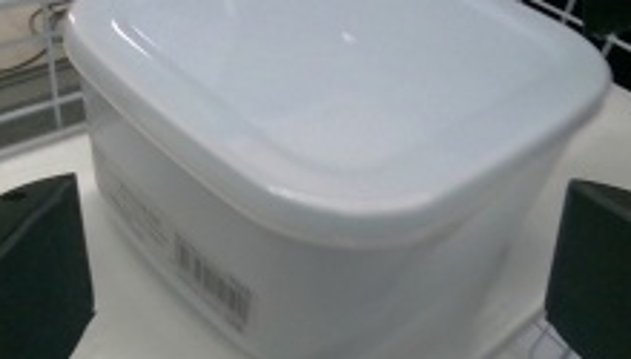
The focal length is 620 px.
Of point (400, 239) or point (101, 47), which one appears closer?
point (400, 239)

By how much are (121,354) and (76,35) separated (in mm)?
81

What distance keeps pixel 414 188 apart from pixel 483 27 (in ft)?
0.280

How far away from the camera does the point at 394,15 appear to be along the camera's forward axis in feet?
0.633

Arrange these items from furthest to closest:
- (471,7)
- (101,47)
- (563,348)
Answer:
(563,348) > (471,7) > (101,47)

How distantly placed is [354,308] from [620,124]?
189 millimetres

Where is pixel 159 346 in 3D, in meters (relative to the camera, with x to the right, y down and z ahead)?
(-0.041, 0.044, 0.158)

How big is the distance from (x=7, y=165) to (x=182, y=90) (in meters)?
0.098

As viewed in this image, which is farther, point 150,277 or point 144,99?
point 150,277

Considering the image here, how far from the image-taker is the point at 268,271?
5.41 inches

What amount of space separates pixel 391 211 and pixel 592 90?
0.266ft

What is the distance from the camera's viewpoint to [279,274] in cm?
13.7

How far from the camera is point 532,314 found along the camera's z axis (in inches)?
7.40

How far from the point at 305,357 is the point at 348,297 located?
2.3 cm

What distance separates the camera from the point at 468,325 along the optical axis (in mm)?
180

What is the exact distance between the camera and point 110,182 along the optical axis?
178 mm

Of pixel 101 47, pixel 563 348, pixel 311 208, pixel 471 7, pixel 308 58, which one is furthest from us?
pixel 563 348

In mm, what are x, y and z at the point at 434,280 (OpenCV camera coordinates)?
(32, 28, 172)

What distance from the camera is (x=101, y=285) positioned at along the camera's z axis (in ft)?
0.559

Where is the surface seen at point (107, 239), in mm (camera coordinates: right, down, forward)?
(-63, 18, 184)

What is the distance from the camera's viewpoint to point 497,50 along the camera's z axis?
18.2cm

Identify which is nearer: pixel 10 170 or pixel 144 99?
pixel 144 99

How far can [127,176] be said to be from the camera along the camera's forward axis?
169mm
